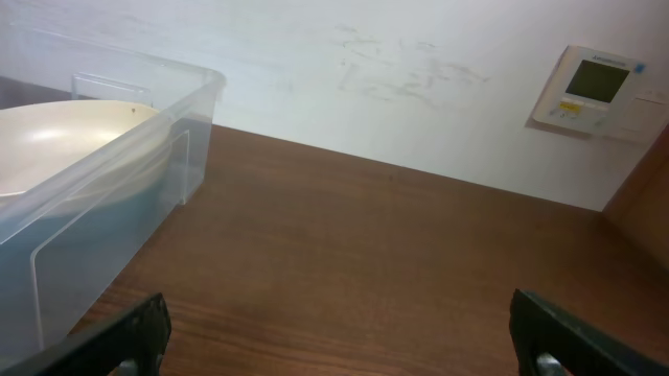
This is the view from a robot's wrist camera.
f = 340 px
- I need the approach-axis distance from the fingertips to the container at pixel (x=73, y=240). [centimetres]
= 10.9
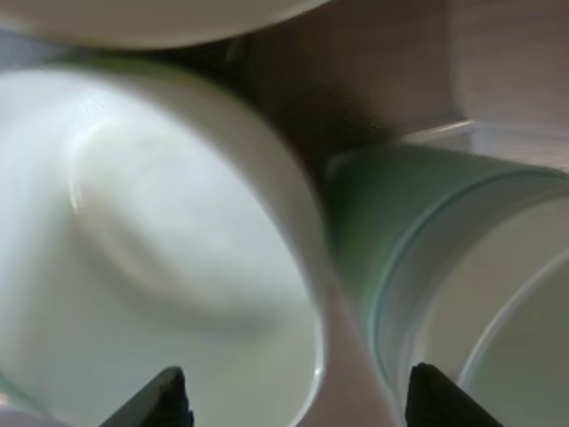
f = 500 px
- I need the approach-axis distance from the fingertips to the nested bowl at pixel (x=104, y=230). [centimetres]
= 8.8
